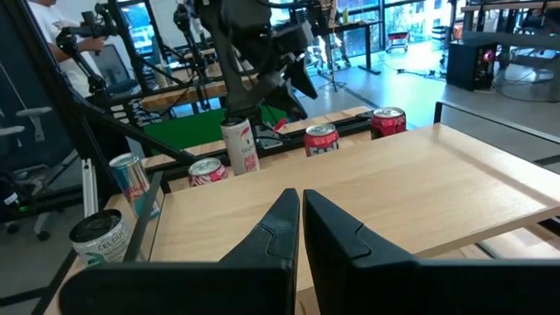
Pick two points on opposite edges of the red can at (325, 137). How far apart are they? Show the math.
Real size: about 6.2 cm
Opposite edges: (305, 142), (338, 134)
Size in the image = sqrt((338 - 305)^2 + (142 - 134)^2) = 34 px
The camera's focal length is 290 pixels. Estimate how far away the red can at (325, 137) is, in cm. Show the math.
Depth = focal length * real size / size in the image = 290 * 6.2 / 34 = 52.9 cm
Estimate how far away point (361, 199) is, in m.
0.293
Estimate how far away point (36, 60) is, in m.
0.585
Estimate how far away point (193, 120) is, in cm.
171.4
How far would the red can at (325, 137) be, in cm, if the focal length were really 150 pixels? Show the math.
Depth = focal length * real size / size in the image = 150 * 6.2 / 34 = 27.4 cm
